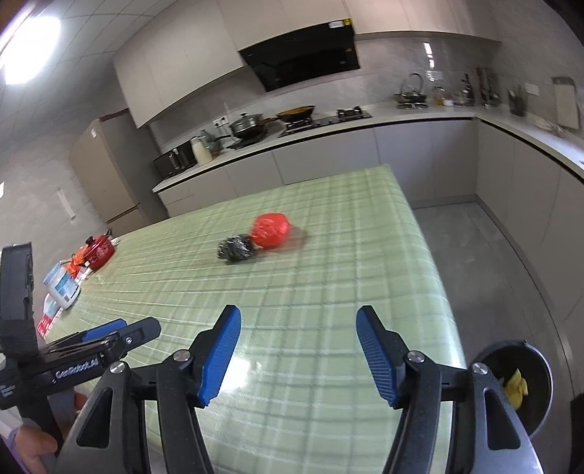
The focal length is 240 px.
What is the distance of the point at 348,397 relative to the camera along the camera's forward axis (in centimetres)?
18.6

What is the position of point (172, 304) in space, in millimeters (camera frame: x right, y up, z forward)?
(-233, -127, 396)

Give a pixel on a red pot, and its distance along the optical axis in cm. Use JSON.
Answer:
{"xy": [98, 248], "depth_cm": 74.3}

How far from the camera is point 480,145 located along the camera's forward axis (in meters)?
1.237

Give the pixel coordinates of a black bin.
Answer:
(524,382)

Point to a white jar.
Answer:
(63, 286)

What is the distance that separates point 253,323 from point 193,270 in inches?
9.10

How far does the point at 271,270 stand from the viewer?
38.5 cm

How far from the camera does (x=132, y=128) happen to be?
1898 mm

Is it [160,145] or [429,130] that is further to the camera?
[160,145]

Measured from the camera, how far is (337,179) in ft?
1.955

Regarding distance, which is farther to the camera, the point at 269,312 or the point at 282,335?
the point at 269,312

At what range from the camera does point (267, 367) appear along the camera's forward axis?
0.244 m

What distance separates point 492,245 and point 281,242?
5.242ft

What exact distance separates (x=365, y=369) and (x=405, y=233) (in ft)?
0.766

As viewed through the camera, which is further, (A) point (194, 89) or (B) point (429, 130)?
(A) point (194, 89)

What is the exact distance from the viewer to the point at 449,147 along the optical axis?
137.1 cm

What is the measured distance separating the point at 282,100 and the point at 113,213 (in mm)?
2149

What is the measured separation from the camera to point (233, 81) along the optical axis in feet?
5.943

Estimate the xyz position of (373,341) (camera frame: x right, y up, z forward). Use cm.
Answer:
(3.5, -4.5, 9.0)
